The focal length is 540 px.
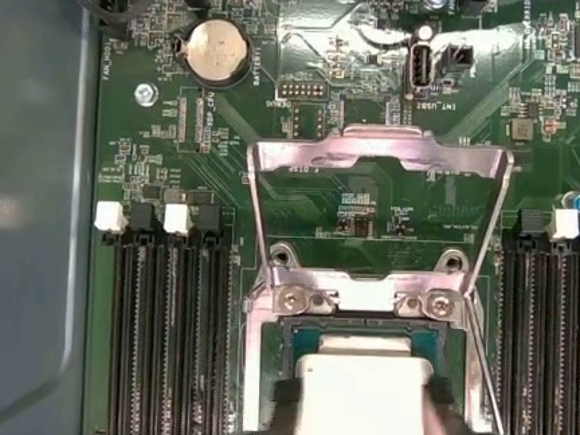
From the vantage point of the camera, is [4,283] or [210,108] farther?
[210,108]

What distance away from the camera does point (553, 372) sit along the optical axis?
0.164 m

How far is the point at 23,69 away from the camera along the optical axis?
0.142m

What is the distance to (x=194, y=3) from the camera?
0.171 m

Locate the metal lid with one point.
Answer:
[372,142]

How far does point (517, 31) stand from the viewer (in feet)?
0.545

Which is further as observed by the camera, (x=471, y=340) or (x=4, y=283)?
(x=471, y=340)

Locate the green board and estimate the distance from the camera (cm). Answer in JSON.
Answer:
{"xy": [308, 59], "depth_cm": 17.3}

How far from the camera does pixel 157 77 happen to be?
0.177 metres

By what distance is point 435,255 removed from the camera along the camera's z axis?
0.170 metres

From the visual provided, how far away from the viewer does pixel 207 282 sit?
175 millimetres

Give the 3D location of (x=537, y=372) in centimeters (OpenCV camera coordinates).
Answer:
(7.8, 4.9, 16.4)

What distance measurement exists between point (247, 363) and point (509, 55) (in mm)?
131

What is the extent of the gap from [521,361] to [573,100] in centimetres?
8.6

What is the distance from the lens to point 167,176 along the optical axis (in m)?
0.178

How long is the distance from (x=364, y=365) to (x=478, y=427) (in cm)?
4.6

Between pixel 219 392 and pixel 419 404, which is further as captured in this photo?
pixel 219 392

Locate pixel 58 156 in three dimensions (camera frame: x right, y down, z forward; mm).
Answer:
(-69, -18, 163)

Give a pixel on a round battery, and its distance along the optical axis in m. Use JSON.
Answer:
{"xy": [215, 50], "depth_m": 0.169}

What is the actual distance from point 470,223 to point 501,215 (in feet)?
0.033
